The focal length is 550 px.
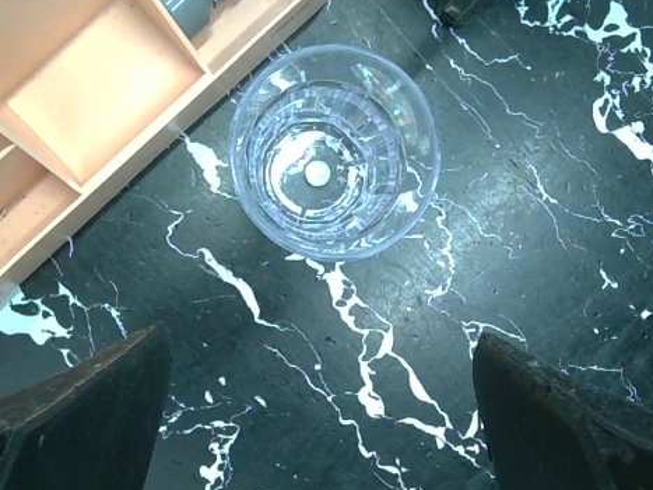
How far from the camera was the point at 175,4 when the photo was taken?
26.0 cm

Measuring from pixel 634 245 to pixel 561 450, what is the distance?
284mm

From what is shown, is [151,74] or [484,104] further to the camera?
[484,104]

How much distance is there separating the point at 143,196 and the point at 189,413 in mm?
121

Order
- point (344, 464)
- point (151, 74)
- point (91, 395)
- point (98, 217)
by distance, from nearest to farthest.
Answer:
point (91, 395)
point (151, 74)
point (98, 217)
point (344, 464)

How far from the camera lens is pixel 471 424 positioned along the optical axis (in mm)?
321

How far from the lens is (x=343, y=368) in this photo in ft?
1.014

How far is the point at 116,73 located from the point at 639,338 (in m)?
0.331

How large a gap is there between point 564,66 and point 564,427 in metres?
0.284

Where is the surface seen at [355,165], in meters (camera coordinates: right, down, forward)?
(0.016, -0.043, 0.305)

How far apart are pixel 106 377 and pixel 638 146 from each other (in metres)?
0.330

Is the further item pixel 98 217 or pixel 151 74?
pixel 98 217

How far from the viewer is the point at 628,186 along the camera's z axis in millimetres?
328

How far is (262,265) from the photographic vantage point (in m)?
0.301

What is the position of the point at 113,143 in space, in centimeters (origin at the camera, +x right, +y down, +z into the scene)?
(-10.2, -4.8, 26.4)

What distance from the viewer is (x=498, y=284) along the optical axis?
12.58 inches

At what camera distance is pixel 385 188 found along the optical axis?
30.1 centimetres

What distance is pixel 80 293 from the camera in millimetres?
288

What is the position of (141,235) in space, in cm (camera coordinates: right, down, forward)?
(-9.8, -0.5, 29.2)

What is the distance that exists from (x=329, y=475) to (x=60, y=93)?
0.805 ft

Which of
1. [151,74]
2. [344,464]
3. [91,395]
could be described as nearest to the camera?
[91,395]

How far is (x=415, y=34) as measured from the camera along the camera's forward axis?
0.308 m

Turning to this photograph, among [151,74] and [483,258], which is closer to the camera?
[151,74]
